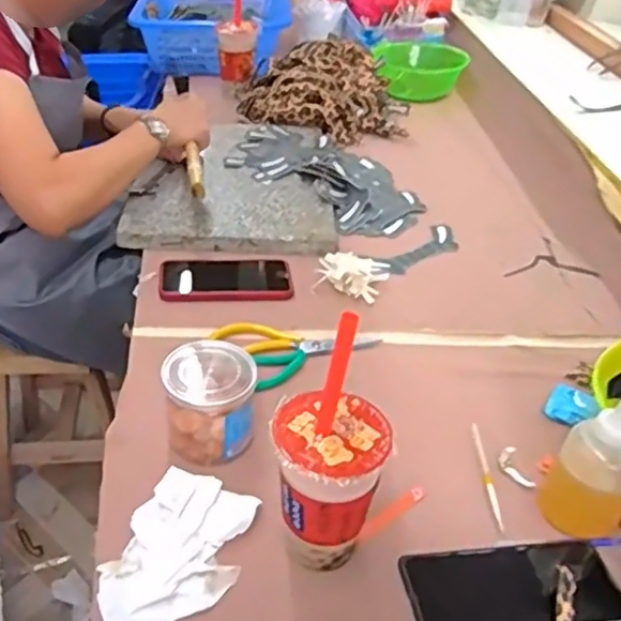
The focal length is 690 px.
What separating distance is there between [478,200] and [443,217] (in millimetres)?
85

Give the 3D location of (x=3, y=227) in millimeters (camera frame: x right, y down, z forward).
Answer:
(-452, -123, 972)

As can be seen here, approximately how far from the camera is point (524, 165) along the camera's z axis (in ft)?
3.877

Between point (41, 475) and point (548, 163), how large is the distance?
47.15 inches

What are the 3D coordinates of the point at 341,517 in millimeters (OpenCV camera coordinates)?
(21, 154, 519)

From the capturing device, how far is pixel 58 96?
900mm

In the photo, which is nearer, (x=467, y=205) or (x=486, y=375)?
(x=486, y=375)

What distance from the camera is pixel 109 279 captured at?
3.461 feet

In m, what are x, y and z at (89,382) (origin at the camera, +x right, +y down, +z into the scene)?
(-0.462, 0.151, 1.394)

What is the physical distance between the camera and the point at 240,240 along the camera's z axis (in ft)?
3.068

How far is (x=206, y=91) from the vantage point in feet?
4.602

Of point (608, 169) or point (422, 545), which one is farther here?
point (608, 169)

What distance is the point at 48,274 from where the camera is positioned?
3.309 ft

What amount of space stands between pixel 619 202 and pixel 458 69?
23.65 inches

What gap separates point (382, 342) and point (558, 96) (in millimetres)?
650

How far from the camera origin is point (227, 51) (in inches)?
53.34

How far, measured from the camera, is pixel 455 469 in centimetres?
66.2

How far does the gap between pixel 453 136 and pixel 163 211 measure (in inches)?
23.60

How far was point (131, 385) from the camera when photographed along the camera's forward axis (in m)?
0.722

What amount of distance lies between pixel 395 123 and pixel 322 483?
0.959 metres

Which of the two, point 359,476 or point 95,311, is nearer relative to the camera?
point 359,476

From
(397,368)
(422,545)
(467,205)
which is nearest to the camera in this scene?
(422,545)

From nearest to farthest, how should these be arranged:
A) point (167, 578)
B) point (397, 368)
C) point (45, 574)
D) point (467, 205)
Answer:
point (167, 578)
point (397, 368)
point (467, 205)
point (45, 574)
